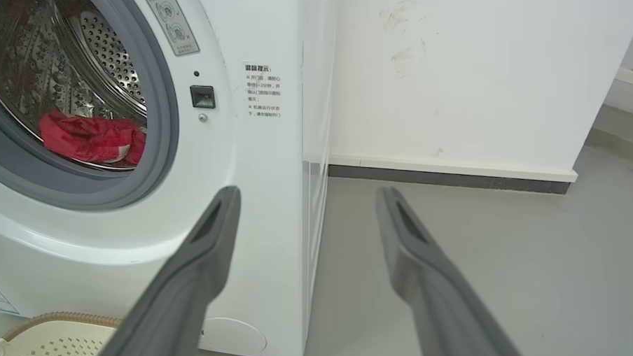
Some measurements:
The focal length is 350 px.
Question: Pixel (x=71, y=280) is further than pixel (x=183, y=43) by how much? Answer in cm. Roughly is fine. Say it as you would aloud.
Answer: twenty-one centimetres

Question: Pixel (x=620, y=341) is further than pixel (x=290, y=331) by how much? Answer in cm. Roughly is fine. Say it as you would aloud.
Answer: twelve centimetres

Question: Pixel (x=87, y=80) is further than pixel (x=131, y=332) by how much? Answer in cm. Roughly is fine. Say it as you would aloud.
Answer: sixty-five centimetres

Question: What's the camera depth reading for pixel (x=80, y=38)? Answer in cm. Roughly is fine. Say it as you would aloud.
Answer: seventy-one centimetres

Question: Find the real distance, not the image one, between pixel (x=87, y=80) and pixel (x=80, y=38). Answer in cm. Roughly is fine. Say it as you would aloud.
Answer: nine centimetres

